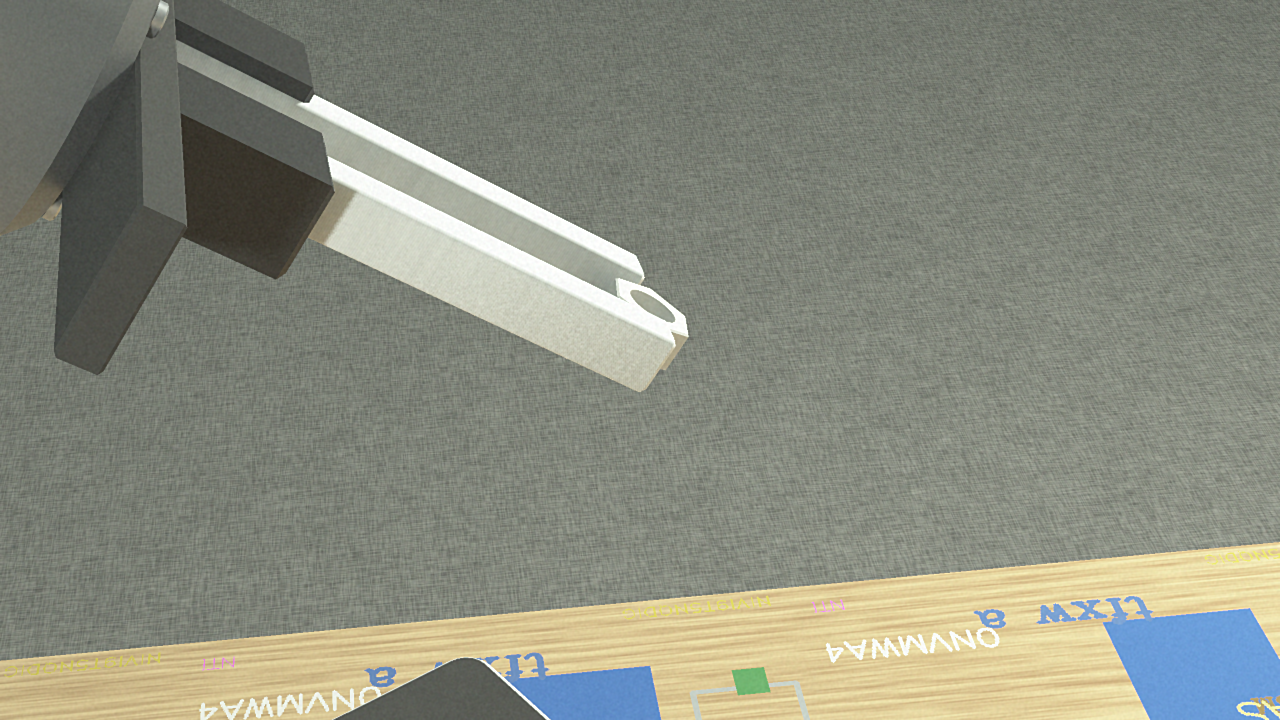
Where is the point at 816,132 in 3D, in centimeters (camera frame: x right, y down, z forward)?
(21.0, -27.1, 253.9)

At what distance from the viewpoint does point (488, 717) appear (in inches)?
28.69

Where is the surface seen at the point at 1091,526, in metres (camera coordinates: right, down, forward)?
(0.400, 0.147, 1.888)

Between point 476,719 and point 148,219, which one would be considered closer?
point 148,219

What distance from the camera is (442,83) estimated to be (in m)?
2.664

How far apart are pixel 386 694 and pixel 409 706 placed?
0.42 inches

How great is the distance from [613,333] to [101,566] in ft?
5.327

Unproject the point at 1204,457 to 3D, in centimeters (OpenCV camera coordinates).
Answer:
(52.3, 9.0, 197.4)

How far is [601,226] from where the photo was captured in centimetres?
235.3

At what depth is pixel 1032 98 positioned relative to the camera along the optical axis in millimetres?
2610

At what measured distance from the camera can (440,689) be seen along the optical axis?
74.1 centimetres

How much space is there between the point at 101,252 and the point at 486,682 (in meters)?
0.522

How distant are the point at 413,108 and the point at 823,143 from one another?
50.4cm

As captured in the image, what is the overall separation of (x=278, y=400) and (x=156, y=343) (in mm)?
174

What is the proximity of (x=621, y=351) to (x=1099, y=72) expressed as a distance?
8.055ft

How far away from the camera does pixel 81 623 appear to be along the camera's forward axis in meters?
1.790

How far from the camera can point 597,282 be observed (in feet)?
1.084

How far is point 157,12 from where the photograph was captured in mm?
268

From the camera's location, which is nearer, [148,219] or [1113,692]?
[148,219]

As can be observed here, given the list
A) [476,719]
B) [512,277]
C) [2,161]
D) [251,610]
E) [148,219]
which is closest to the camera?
[148,219]

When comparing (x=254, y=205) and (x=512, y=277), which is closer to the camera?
(x=254, y=205)

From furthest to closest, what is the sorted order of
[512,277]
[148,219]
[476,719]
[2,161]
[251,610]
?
[251,610] → [476,719] → [512,277] → [2,161] → [148,219]

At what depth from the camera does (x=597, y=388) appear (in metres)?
2.082
